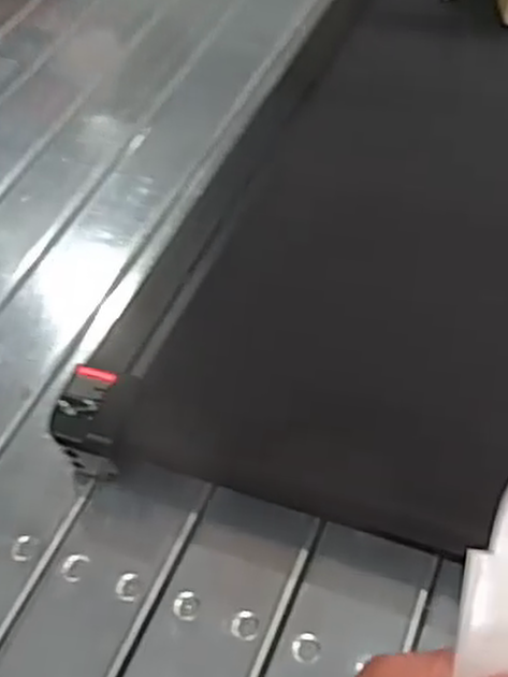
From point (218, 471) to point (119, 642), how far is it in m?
0.164

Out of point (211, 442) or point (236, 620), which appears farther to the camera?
point (211, 442)

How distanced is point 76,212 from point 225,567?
0.536 m

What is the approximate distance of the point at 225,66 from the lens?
1.229 m

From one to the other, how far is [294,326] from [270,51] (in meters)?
0.604

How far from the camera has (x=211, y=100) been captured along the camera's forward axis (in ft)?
3.872

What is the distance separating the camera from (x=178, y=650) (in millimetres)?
646

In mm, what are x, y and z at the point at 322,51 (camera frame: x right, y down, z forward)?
(83, -343, 1034)

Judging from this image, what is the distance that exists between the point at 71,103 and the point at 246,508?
73.6 cm

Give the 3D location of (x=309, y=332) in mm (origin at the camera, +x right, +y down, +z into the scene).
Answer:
(53, -5, 795)

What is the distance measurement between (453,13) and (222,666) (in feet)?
2.838

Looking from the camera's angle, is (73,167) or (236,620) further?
(73,167)

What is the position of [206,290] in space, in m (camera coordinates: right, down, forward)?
(-0.044, -0.044, 0.814)

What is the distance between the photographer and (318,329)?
0.796m

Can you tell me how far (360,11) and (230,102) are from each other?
208mm

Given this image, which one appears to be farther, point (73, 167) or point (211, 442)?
point (73, 167)

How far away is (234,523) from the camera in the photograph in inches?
28.20

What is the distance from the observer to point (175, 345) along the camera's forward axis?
30.49 inches

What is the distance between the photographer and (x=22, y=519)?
29.19 inches

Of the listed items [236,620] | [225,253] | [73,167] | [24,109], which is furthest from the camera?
[24,109]

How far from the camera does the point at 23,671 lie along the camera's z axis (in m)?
0.651

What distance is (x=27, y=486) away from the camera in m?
0.764

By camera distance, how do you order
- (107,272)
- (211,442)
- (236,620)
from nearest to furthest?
(236,620) < (211,442) < (107,272)
